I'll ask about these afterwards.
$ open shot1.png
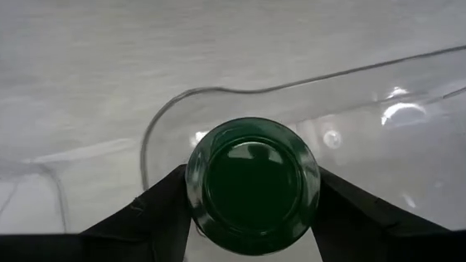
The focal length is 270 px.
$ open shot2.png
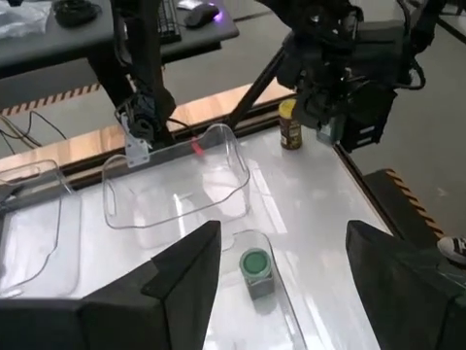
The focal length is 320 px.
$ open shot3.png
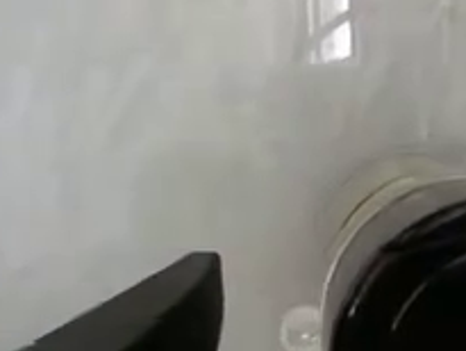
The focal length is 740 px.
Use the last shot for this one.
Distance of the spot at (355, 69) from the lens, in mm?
192mm

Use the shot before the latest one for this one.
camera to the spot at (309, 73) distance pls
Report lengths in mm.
439mm

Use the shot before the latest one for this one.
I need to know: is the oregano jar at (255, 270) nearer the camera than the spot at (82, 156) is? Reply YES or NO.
YES

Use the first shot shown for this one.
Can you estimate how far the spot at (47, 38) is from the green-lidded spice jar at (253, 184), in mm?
243mm

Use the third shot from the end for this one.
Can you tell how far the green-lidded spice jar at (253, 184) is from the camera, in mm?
82mm

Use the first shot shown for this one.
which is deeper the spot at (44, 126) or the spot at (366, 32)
The spot at (366, 32)

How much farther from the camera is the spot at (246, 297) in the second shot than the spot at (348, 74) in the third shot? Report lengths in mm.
332mm

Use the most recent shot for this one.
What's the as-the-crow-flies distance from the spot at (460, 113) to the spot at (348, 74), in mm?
32mm

